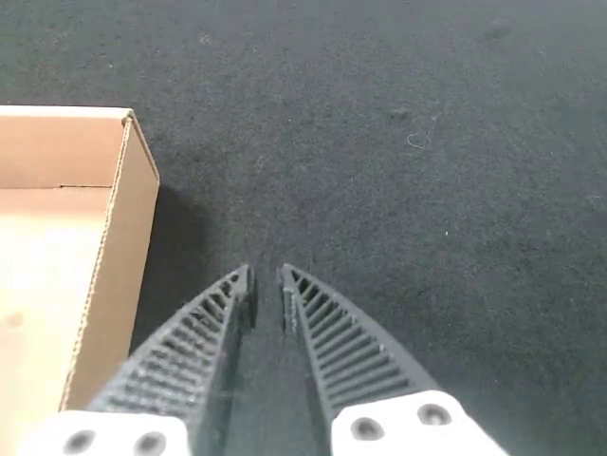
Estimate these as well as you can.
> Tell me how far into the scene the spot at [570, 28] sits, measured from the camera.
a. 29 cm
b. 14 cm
a.
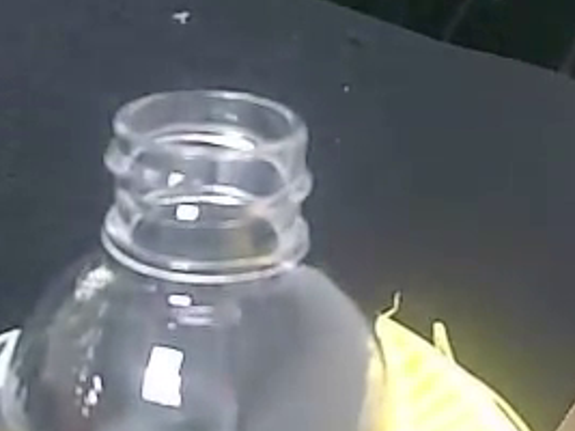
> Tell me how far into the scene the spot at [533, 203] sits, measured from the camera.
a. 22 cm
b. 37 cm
b.
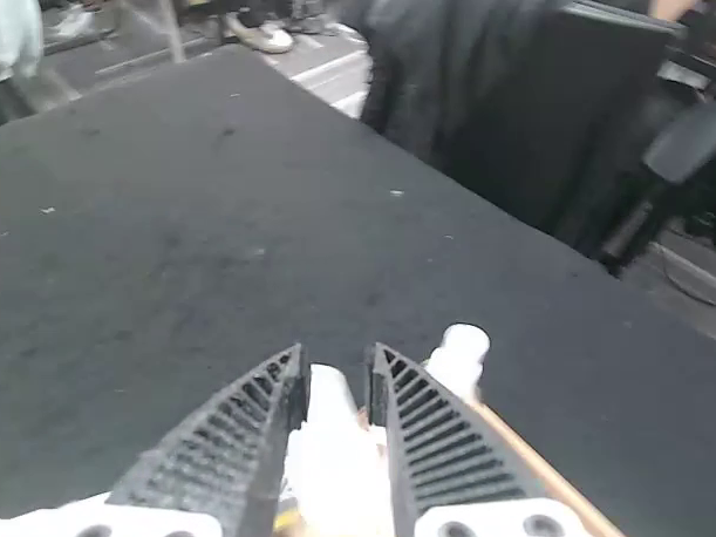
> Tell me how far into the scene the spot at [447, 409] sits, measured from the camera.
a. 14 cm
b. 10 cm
b.
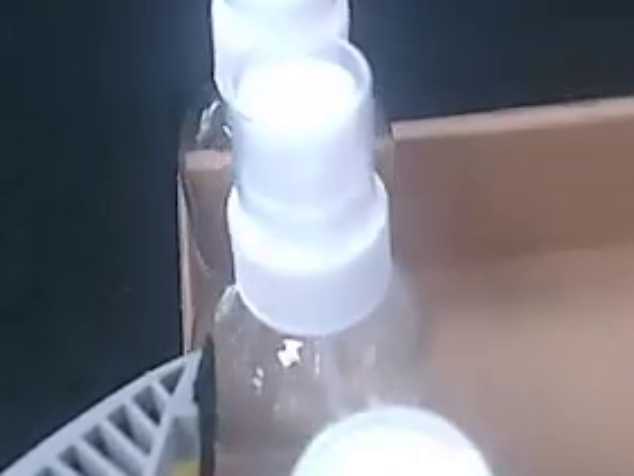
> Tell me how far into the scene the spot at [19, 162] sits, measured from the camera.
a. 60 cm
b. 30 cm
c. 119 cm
b.
